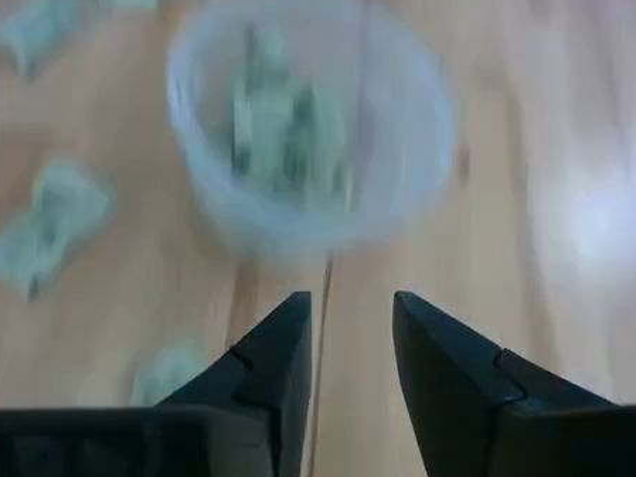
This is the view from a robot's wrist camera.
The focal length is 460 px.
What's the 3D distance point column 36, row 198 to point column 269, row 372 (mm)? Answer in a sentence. The direct distance between point column 36, row 198 and point column 269, row 372 works out to 181 mm.
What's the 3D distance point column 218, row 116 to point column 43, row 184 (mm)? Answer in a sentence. The direct distance between point column 218, row 116 and point column 43, row 184 works out to 88 mm.
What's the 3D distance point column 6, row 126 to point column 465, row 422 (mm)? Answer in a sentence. The direct distance between point column 6, row 126 and point column 465, row 422 works out to 235 mm.
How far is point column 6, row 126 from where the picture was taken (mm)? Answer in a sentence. From the viewpoint of this photo, point column 6, row 126 is 214 mm away.
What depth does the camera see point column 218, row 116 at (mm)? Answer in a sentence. From the viewpoint of this photo, point column 218, row 116 is 183 mm away.
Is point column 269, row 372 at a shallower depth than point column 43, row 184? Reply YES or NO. YES
